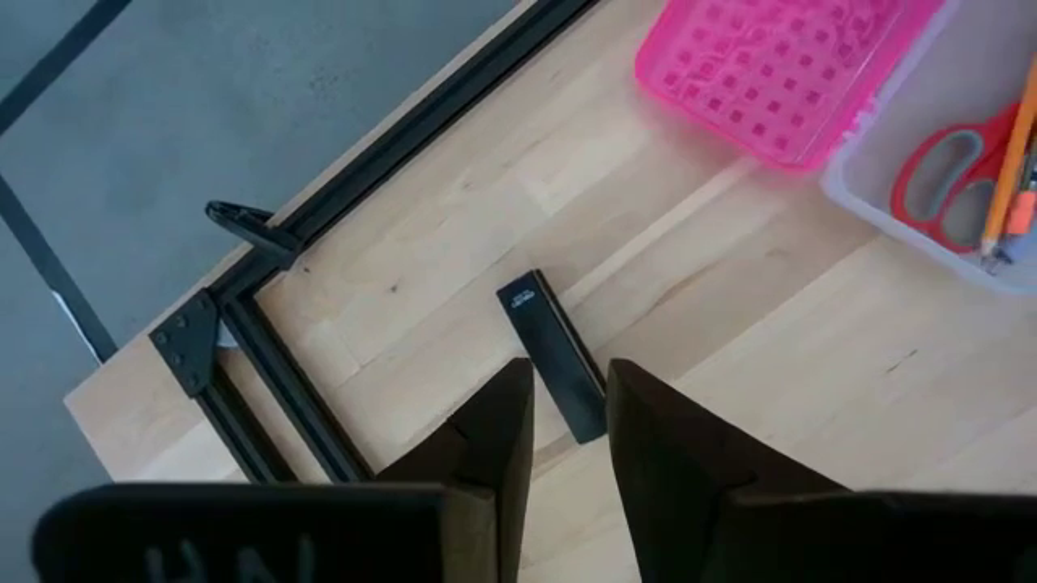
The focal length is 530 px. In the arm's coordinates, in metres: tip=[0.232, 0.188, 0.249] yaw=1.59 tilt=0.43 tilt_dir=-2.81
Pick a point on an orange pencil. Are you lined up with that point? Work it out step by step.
Orange pencil: pixel (1013, 156)
Spot straight below the gripper: (593, 345)
Gap right in the image ≈ 0.255 m
Gap up in the image ≈ 0.114 m
Image right, in the arm's axes = (cos(yaw), sin(yaw)) = (cos(1.59), sin(1.59)) = (-0.019, 1.000)
Image up, in the arm's axes = (-sin(yaw), cos(yaw)) = (-1.000, -0.019)
Move = gap right * image right + gap up * image up = 0.255 * (-0.019, 1.000) + 0.114 * (-1.000, -0.019) = (-0.119, 0.253) m
New position = tip + move = (0.232, 0.188) + (-0.119, 0.253) = (0.113, 0.441) m
Distance to move = sqrt((-0.119)^2 + 0.253^2) = 0.280 m
Lined up (within 0.02 m)? 0.280 >= 0.02, so no
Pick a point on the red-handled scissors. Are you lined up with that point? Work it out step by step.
Red-handled scissors: pixel (969, 144)
Spot straight below the gripper: (593, 345)
Gap right in the image ≈ 0.240 m
Gap up in the image ≈ 0.126 m
Image right, in the arm's axes = (cos(yaw), sin(yaw)) = (cos(1.59), sin(1.59)) = (-0.019, 1.000)
Image up, in the arm's axes = (-sin(yaw), cos(yaw)) = (-1.000, -0.019)
Move = gap right * image right + gap up * image up = 0.240 * (-0.019, 1.000) + 0.126 * (-1.000, -0.019) = (-0.131, 0.238) m
New position = tip + move = (0.232, 0.188) + (-0.131, 0.238) = (0.101, 0.426) m
Distance to move = sqrt((-0.131)^2 + 0.238^2) = 0.272 m
Lined up (within 0.02 m)? 0.272 >= 0.02, so no
